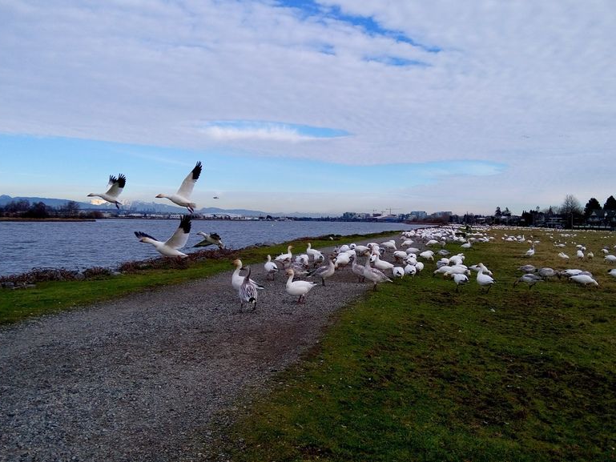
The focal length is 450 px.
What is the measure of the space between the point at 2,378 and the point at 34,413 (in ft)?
5.89

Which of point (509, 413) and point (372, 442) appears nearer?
point (372, 442)

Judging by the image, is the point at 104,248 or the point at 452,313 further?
the point at 104,248

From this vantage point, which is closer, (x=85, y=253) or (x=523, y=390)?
(x=523, y=390)

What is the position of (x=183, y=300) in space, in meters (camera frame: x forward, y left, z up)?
(13.79, 3.86, -2.16)

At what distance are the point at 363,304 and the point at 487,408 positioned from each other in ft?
22.8

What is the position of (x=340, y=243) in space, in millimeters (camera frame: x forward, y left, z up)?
(44021, -3254, -1283)

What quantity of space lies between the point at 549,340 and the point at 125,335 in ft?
30.3

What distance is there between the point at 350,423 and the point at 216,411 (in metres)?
1.74

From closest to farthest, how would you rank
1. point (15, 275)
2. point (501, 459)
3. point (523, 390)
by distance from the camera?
point (501, 459) → point (523, 390) → point (15, 275)

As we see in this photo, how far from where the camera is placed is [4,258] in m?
30.8

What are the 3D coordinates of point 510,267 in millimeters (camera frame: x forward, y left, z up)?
(23031, -10492, -1916)

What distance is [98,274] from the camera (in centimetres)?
1956

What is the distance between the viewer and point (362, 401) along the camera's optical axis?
20.6 ft

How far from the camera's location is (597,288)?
16.4m

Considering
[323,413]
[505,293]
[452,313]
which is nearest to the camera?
[323,413]

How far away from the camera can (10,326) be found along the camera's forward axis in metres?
10.2

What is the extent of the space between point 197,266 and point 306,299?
11684 millimetres

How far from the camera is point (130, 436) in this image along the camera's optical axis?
518 centimetres

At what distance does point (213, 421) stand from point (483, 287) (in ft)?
43.1

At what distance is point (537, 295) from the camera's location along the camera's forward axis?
15063mm

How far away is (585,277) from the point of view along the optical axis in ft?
55.3

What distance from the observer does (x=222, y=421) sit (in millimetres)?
5533
